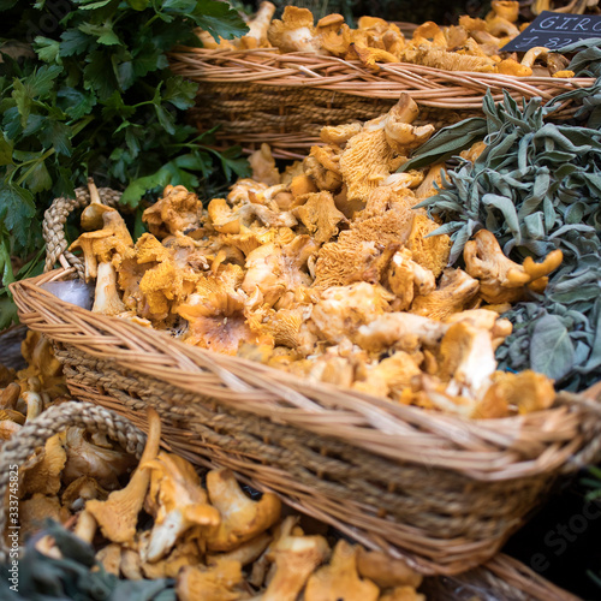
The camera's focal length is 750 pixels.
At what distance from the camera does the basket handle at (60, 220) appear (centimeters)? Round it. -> approximately 57 cm
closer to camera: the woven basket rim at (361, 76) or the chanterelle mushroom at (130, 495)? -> the chanterelle mushroom
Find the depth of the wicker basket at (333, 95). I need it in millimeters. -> approximately 596 mm
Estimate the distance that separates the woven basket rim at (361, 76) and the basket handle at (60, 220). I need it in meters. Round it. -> approximately 0.25 m
